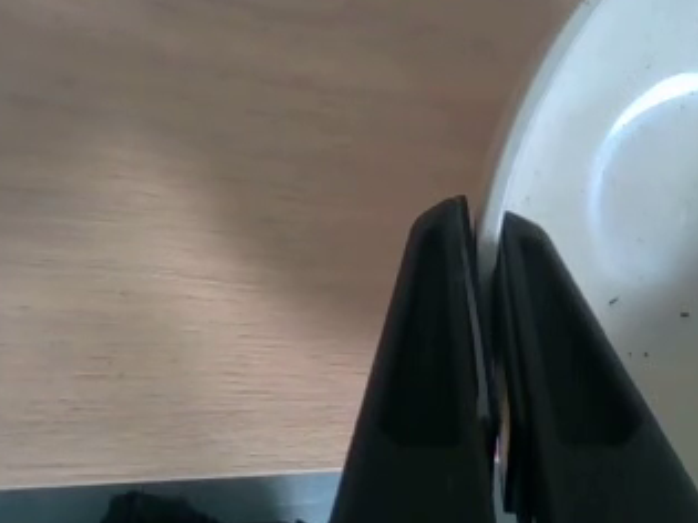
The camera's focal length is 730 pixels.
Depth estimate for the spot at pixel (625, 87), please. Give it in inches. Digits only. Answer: 5.7
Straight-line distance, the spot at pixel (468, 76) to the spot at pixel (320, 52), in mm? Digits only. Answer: 50
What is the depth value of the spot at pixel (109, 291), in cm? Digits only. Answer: 16.7
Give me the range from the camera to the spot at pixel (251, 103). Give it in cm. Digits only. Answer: 18.8
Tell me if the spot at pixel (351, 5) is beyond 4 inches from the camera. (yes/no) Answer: yes
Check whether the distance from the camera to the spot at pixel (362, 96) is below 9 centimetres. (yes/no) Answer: no
